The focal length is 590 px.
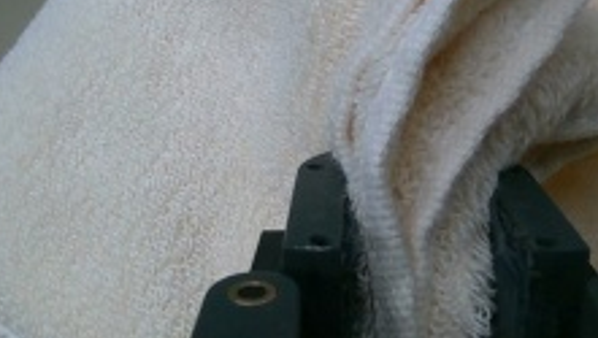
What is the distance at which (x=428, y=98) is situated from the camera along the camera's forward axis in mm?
84

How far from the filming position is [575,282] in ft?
0.229

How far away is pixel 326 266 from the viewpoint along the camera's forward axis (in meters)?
0.075

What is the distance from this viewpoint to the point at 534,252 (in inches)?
2.71

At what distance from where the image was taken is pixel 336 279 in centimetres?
7.5

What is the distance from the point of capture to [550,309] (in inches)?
2.80

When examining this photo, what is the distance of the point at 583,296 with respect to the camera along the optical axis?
69 mm

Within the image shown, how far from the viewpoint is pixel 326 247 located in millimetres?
75
